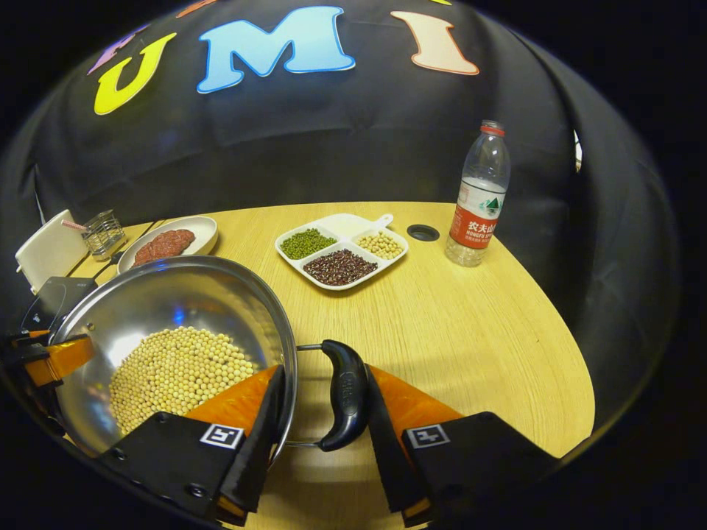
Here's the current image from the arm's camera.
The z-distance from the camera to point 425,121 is 420 millimeters.
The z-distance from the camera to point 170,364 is 156 millimeters.
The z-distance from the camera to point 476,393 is 161 millimeters.
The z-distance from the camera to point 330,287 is 258 millimeters.
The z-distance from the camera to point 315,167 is 484 millimeters.
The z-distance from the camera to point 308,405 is 159 millimeters.
